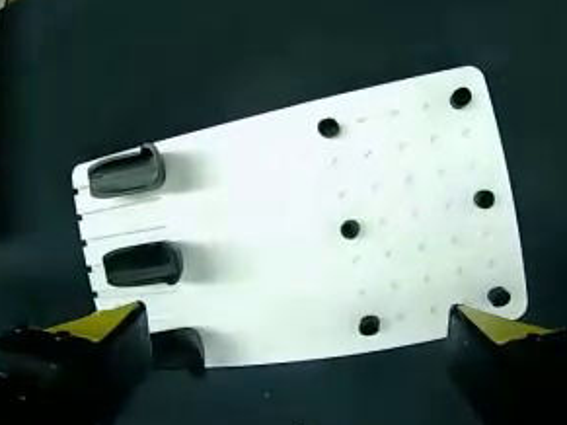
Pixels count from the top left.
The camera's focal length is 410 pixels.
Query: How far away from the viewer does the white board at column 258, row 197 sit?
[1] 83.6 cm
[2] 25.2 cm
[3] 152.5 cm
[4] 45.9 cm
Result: 2
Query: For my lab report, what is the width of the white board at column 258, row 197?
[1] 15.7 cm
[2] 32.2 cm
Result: 1
